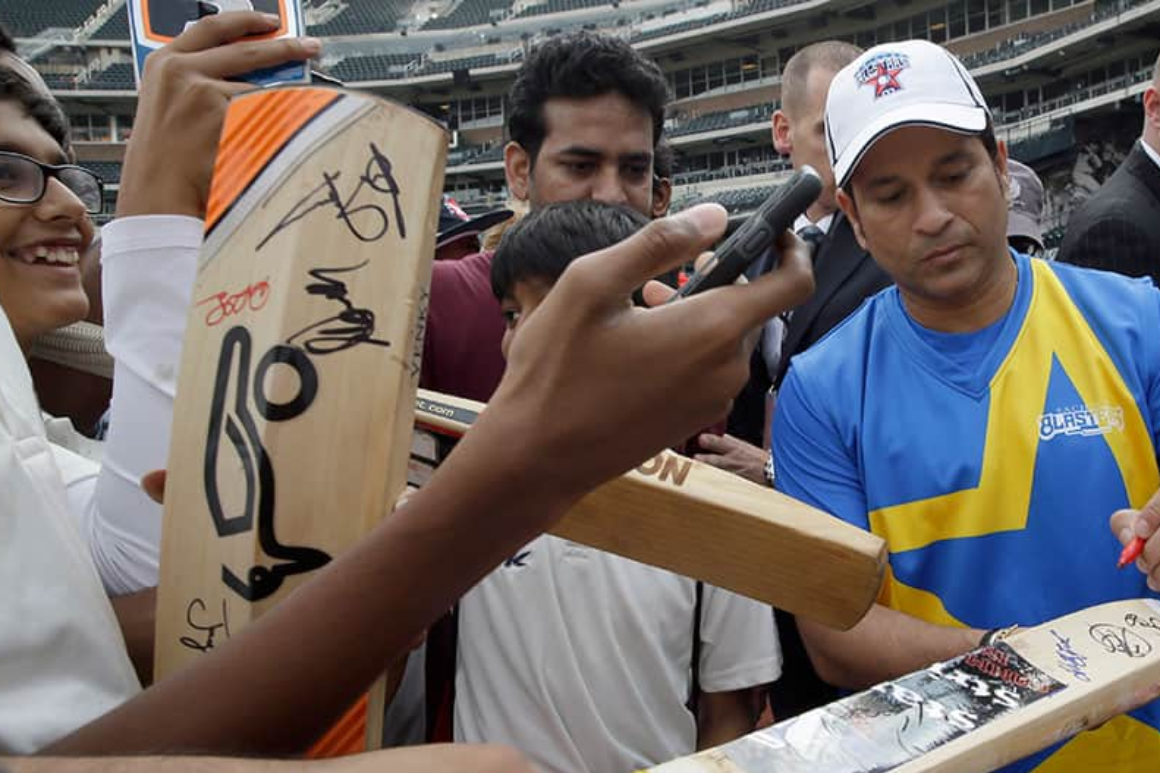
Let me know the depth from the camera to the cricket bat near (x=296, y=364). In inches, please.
30.3
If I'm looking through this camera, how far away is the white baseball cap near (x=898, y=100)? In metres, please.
1.298
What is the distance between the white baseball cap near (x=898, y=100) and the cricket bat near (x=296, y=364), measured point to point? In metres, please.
0.780
